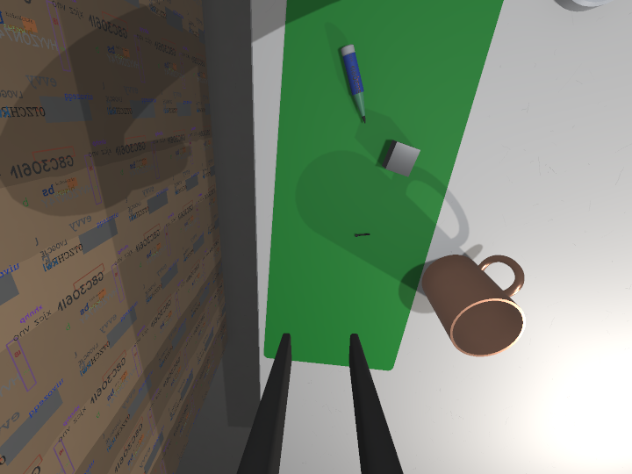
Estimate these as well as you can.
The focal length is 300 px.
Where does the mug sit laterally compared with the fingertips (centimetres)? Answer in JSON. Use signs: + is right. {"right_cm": 18.4}
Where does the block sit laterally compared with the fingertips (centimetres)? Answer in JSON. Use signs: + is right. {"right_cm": 9.9}
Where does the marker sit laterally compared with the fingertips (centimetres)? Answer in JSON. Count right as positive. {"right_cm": 3.8}
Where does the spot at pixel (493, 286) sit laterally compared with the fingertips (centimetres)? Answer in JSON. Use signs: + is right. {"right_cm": 21.6}
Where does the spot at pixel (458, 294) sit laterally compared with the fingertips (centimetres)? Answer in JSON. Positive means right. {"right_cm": 17.3}
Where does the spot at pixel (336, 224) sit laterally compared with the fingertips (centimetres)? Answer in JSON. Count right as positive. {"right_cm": 2.3}
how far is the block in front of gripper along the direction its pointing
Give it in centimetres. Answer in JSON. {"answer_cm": 27.7}
